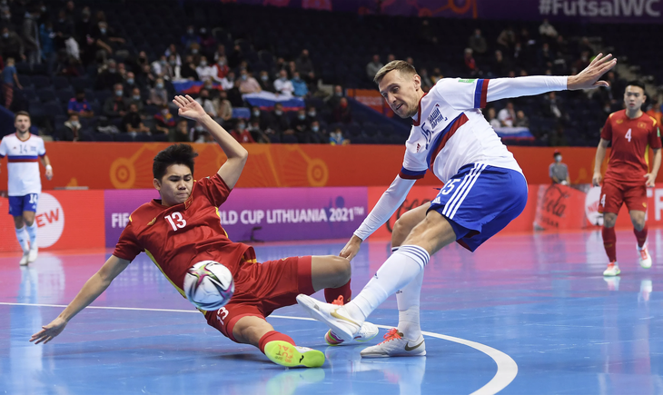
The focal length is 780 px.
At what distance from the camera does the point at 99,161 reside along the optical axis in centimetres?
1664

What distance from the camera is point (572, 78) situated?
469 cm

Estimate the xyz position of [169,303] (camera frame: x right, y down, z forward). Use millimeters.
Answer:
(-1660, 1088, 7953)

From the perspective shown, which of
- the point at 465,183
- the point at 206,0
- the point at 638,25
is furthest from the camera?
the point at 638,25

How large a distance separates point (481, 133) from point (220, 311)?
208 cm

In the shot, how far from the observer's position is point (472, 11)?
103ft

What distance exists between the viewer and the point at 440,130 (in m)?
5.02

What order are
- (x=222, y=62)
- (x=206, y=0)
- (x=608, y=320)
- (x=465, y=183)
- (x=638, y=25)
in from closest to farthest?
(x=465, y=183) < (x=608, y=320) < (x=222, y=62) < (x=206, y=0) < (x=638, y=25)

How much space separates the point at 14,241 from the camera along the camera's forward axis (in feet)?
50.4

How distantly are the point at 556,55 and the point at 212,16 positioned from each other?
1313 cm

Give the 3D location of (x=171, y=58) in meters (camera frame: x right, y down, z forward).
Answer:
(-4.11, -3.57, 19.94)

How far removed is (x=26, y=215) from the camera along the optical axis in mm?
13055

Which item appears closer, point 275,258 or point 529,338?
point 529,338

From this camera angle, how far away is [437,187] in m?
19.9

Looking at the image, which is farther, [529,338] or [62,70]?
[62,70]

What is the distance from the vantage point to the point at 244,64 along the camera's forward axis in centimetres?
2086

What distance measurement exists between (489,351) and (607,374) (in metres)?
0.89

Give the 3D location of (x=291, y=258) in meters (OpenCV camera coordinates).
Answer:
(-0.27, 0.42, 5.39)

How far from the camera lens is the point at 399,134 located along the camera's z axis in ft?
73.5

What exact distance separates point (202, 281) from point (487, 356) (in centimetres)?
185

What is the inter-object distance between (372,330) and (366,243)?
11.2 meters

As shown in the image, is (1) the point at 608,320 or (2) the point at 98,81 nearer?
(1) the point at 608,320

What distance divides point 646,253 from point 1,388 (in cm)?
880
